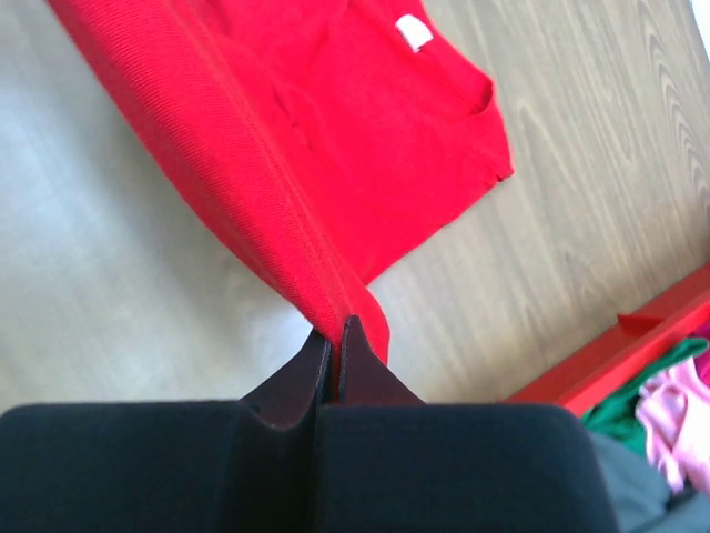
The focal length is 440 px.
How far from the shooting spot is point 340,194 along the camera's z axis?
32.5 centimetres

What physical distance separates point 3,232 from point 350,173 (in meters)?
0.230

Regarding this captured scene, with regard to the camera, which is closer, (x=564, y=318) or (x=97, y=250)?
(x=97, y=250)

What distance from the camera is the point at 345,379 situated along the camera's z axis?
9.1 cm

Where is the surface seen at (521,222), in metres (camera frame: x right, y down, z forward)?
(0.142, -0.040, 0.378)

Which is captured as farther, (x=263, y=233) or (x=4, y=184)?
(x=4, y=184)

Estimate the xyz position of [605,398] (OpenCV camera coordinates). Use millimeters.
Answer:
(175, 92, 306)

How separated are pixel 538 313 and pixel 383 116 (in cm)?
21.5

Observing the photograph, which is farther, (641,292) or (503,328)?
(641,292)

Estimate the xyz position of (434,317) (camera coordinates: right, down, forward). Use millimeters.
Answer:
(62, 39, 354)

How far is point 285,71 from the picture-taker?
0.316 meters

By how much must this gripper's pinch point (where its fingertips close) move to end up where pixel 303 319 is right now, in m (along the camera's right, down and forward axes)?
(-0.035, 0.018, 0.176)

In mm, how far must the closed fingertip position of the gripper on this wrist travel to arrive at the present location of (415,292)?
207

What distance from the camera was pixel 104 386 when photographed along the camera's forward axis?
28.8 cm

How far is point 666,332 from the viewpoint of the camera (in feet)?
1.057

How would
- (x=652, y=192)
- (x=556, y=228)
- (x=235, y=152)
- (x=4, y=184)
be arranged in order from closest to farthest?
(x=235, y=152) < (x=4, y=184) < (x=556, y=228) < (x=652, y=192)

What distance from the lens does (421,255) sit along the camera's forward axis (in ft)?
1.152

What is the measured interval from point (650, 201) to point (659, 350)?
6.73 inches

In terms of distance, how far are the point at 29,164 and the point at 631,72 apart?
19.97 inches

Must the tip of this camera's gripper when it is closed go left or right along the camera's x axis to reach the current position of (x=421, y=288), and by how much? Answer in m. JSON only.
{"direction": "right", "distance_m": 0.057}

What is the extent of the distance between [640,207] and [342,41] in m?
0.318

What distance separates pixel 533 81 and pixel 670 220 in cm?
19.9

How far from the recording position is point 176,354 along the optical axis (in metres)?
0.300

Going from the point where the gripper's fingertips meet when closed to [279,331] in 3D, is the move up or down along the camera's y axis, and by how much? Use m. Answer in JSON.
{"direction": "down", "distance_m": 0.026}

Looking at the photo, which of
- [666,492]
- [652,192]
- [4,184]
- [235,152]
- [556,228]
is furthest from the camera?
[652,192]

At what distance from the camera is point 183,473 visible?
0.102 feet

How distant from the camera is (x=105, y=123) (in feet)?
0.944
